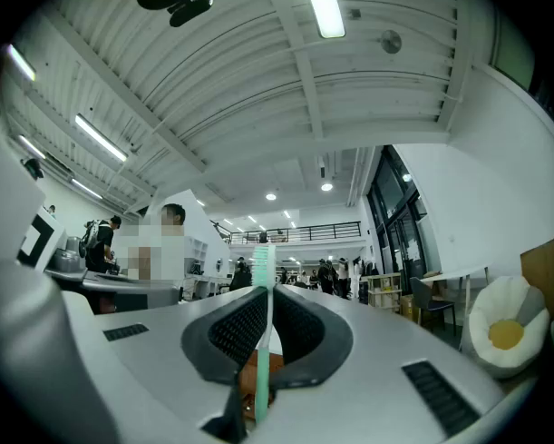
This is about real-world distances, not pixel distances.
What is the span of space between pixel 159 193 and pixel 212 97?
2449 millimetres

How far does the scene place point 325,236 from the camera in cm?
653.5

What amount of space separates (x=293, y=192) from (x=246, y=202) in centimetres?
294.5

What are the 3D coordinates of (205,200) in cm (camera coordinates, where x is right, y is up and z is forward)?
(-466.4, 139.8, 819.7)

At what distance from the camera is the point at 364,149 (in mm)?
3666

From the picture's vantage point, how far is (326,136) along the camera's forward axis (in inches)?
54.23

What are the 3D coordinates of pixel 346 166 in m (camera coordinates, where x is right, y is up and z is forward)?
(2.882, 2.250, 5.036)

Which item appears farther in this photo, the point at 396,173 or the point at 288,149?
the point at 396,173

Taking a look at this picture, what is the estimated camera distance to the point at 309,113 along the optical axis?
1.19 m

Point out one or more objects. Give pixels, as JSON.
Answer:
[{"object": "mint toothbrush", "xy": [263, 350]}]

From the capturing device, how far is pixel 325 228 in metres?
6.63

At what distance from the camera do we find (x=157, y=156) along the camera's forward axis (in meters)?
1.73

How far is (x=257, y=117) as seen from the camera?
1332mm

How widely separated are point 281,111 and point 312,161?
4436 millimetres

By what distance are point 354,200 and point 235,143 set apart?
20.856 ft

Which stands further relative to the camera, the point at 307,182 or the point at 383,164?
the point at 307,182

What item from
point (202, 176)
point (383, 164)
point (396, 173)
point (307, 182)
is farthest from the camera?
point (307, 182)

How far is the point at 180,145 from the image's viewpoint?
1.56 metres
